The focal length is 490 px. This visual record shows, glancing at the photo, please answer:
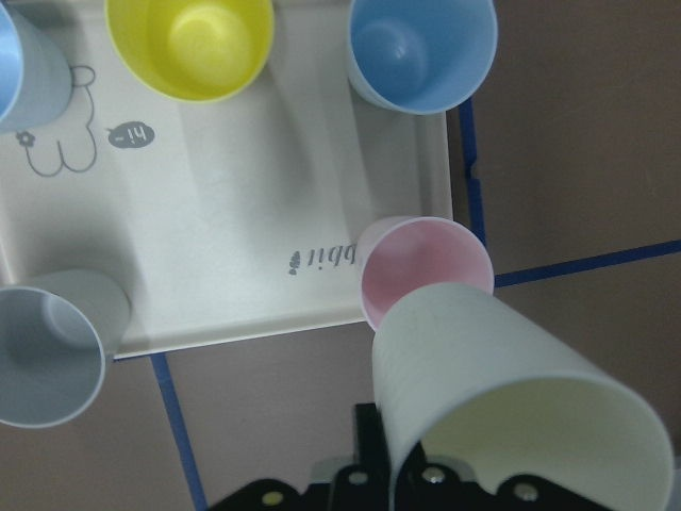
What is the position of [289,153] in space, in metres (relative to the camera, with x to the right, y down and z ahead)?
(-0.036, -0.069, 0.327)

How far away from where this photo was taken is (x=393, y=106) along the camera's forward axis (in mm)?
244

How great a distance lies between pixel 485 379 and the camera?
12.2cm

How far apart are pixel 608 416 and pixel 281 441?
0.270m

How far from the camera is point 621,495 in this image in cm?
14.9

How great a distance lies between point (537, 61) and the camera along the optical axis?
0.339m

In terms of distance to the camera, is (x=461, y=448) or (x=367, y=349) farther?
(x=367, y=349)

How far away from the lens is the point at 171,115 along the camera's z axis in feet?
1.028

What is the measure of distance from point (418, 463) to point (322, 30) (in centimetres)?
27.2

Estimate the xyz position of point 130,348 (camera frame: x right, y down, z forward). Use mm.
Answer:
(-146, 63, 339)

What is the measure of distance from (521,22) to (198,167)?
23.7 centimetres

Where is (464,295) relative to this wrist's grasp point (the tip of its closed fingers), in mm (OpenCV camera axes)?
(30, -44, 14)

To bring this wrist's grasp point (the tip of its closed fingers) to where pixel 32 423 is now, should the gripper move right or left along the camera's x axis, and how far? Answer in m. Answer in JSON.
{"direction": "left", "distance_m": 0.173}

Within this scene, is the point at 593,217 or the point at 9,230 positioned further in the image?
the point at 593,217

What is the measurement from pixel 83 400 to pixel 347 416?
186mm

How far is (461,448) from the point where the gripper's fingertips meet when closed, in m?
0.043

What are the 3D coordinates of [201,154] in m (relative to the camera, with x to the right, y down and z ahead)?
(-0.092, -0.067, 0.321)

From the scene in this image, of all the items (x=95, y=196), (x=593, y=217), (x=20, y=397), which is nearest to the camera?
(x=20, y=397)

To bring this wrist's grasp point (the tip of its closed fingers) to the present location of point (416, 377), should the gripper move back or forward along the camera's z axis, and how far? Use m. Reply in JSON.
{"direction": "back", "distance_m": 0.023}

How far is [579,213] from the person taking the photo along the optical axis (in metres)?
0.367

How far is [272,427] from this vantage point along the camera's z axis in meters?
0.370

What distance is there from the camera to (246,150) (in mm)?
324

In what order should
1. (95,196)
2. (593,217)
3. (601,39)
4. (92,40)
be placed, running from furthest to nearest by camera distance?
(593,217) → (601,39) → (95,196) → (92,40)

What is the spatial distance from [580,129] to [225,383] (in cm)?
31.4

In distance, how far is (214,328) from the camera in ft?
1.137

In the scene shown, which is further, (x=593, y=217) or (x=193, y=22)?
(x=593, y=217)

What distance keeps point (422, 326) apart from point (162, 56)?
8.83 inches
